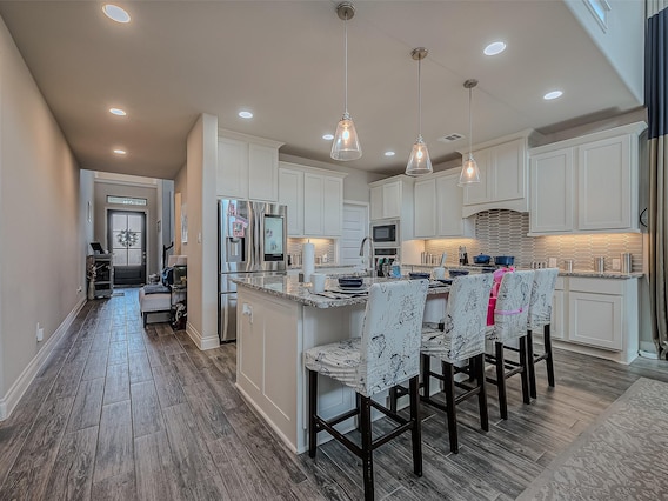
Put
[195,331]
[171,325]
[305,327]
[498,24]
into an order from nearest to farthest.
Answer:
[305,327] → [498,24] → [195,331] → [171,325]

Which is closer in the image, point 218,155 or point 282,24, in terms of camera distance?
point 282,24

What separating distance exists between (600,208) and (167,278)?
5896mm

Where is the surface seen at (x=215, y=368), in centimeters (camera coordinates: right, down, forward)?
(-117, 116, 314)

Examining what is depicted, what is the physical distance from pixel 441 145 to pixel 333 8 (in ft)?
10.7

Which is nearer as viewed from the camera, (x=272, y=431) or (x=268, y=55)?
(x=272, y=431)

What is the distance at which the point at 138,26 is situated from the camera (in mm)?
2218

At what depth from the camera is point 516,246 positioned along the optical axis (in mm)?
4734

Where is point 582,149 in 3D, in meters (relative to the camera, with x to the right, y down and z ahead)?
(2.94, -1.19, 3.84)

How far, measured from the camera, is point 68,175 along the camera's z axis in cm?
491

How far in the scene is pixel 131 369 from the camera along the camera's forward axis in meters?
3.09

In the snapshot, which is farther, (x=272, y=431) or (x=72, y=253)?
(x=72, y=253)

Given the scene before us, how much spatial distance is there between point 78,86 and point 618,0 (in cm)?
515

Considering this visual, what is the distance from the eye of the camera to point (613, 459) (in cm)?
185

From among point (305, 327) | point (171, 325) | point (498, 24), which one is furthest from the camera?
point (171, 325)

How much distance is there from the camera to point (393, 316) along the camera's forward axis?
1.60m

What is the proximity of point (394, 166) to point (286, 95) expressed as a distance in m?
3.34

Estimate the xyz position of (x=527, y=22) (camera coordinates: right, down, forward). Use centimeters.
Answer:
(133, -157, 223)

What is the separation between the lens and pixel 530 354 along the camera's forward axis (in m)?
2.60

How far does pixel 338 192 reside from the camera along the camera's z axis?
567cm

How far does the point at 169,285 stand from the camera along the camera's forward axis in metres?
5.03

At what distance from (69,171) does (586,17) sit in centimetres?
659

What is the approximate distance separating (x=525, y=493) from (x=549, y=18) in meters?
2.88
